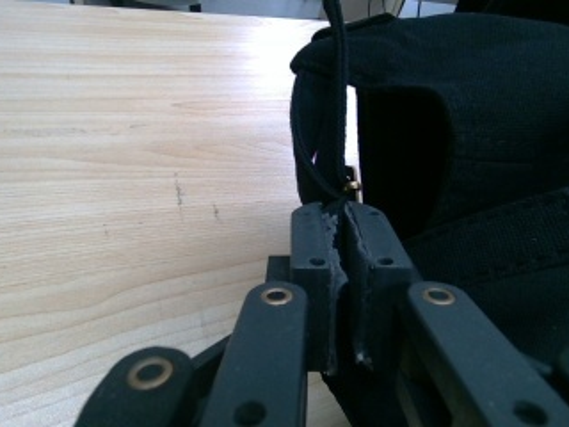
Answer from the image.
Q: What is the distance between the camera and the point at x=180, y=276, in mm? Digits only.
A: 207
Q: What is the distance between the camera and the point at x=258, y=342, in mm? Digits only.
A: 60
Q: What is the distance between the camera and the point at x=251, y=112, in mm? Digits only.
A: 322
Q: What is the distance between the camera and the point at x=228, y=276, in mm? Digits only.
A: 213
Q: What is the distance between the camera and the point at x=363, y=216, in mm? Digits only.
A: 105
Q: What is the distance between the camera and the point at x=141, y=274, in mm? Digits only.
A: 204
